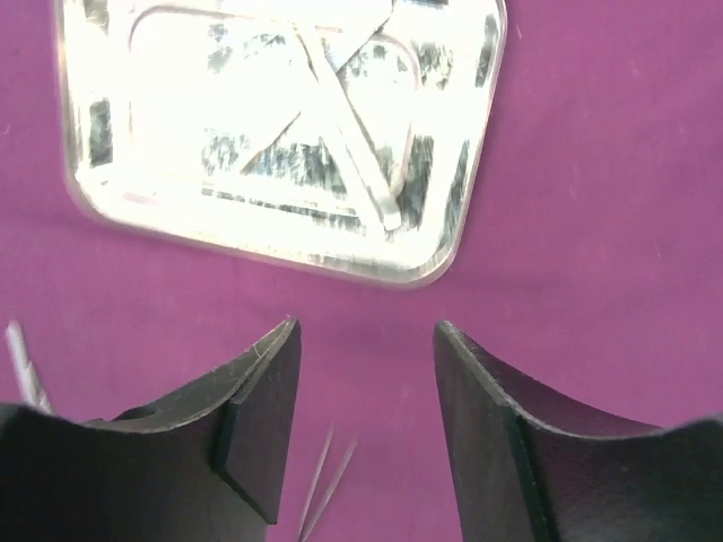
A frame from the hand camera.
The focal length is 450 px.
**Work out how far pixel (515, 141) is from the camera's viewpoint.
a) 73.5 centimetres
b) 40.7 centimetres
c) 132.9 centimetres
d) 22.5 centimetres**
d) 22.5 centimetres

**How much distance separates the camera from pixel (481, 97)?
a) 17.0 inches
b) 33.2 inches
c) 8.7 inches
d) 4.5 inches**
c) 8.7 inches

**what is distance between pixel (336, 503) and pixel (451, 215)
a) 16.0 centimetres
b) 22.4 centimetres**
b) 22.4 centimetres

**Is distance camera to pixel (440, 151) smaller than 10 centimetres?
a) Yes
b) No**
b) No

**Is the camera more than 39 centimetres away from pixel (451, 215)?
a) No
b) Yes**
a) No

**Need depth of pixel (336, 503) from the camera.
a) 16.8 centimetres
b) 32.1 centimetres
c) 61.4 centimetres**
b) 32.1 centimetres

